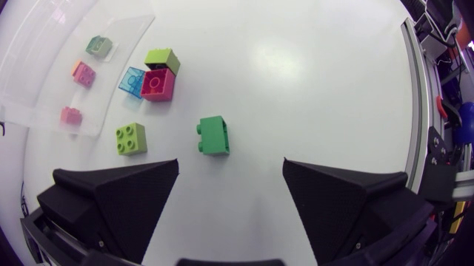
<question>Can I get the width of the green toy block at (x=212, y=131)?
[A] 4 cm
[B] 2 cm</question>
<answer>[B] 2 cm</answer>
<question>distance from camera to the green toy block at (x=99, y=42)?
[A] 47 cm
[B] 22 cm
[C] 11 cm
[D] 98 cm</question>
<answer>[B] 22 cm</answer>
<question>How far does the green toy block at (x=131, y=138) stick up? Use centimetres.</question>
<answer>2 cm</answer>
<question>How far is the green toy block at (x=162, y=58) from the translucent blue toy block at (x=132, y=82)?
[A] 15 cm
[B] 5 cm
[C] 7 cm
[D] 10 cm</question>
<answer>[B] 5 cm</answer>
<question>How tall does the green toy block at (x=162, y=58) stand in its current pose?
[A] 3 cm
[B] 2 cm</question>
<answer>[A] 3 cm</answer>
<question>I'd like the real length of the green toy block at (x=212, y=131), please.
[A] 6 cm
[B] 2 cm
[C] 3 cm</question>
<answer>[C] 3 cm</answer>
